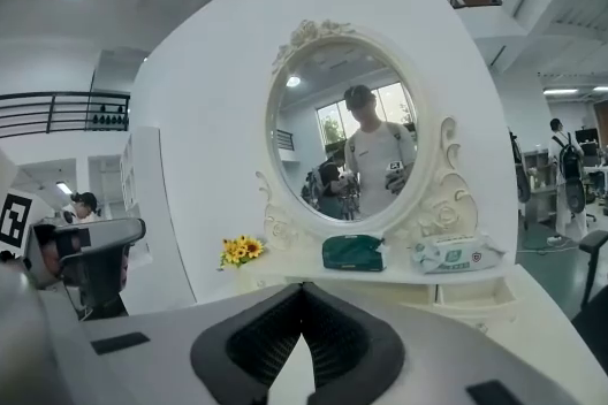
the pouch longest visible dimension	0.149 m
the pouch depth (from camera)	0.404 m
